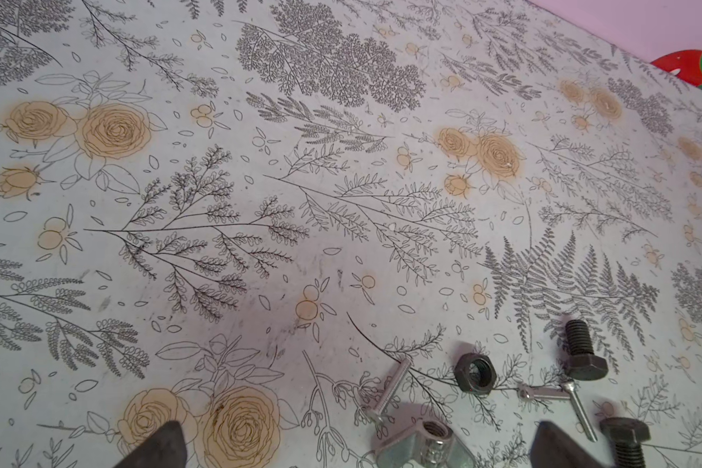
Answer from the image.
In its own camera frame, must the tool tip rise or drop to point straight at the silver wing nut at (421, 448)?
Down
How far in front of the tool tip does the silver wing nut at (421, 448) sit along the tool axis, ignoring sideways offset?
0.053 m
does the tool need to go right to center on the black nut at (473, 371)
Yes
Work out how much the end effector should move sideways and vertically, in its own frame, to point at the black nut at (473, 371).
Right 0.066 m; down 0.078 m
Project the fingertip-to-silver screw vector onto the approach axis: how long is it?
0.080 m
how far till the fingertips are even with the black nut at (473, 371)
0.093 m
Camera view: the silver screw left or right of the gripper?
Right
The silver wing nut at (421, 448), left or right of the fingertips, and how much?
Right 0.029 m
